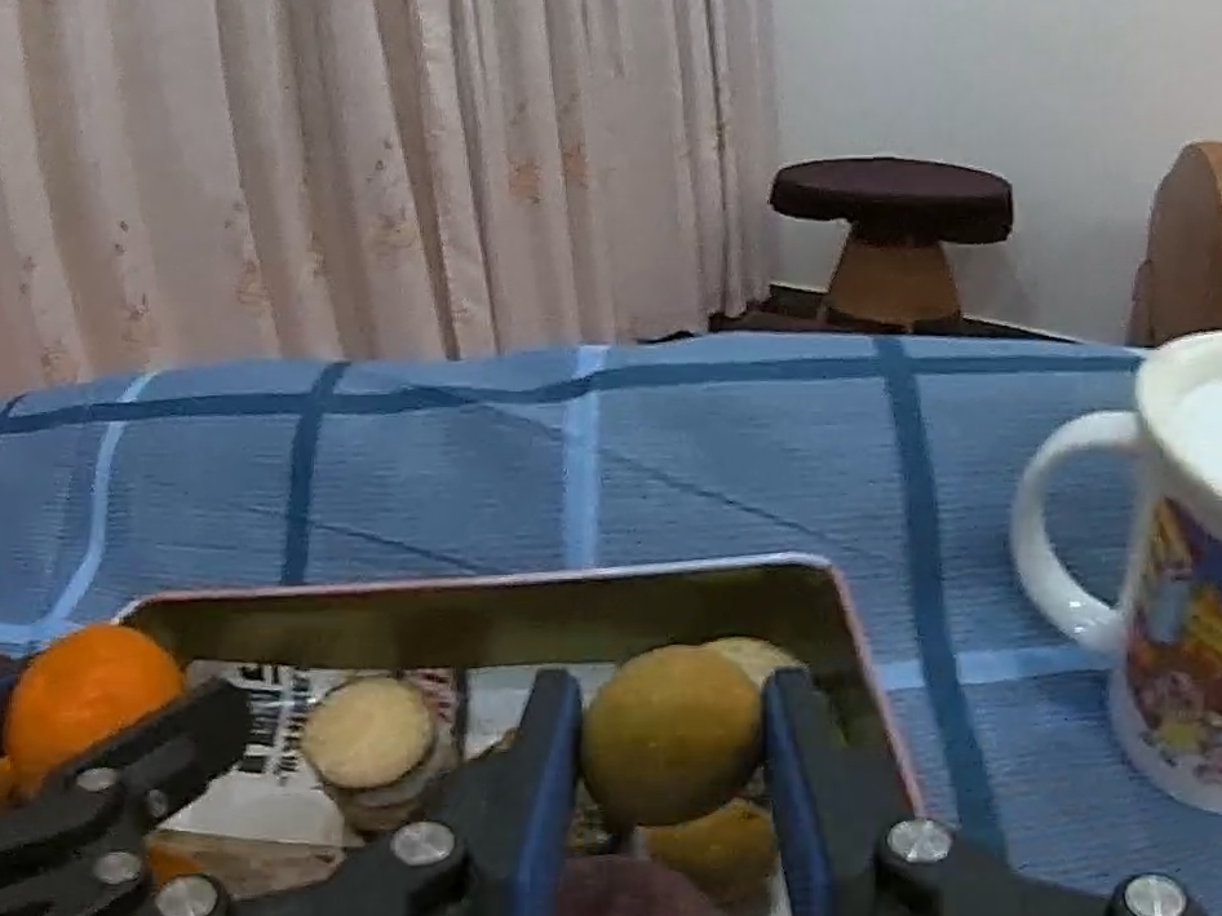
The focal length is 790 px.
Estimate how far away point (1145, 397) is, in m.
0.151
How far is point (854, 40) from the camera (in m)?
2.064
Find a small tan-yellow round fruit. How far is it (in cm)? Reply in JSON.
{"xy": [669, 739], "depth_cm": 10.6}
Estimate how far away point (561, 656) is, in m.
0.214
